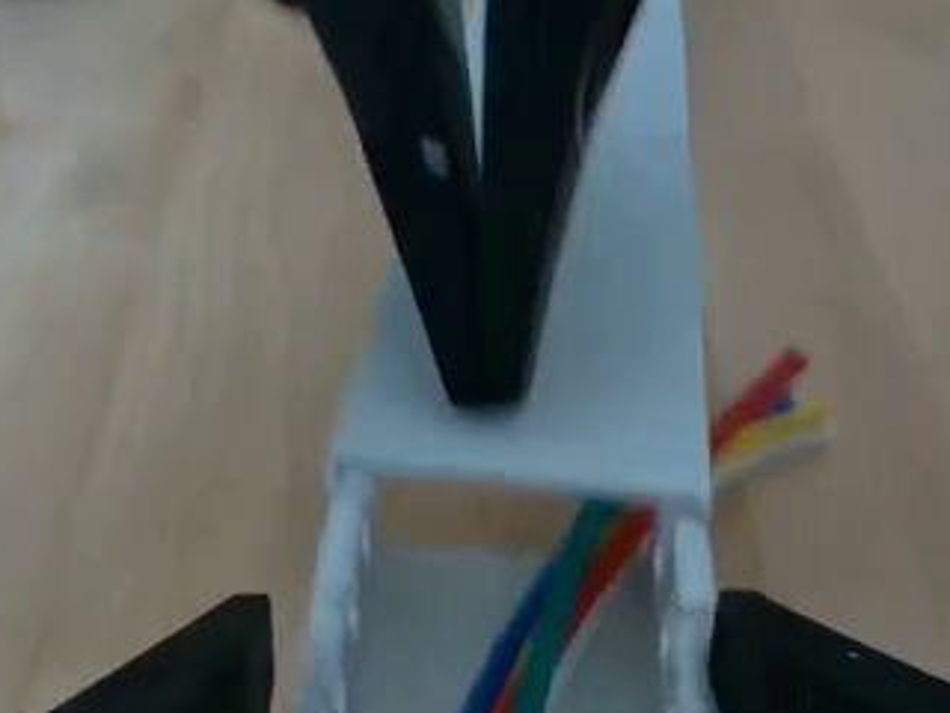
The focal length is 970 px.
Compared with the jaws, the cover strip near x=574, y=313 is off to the right.
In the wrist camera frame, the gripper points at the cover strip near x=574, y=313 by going up.
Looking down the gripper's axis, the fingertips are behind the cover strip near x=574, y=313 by 4.6 cm.
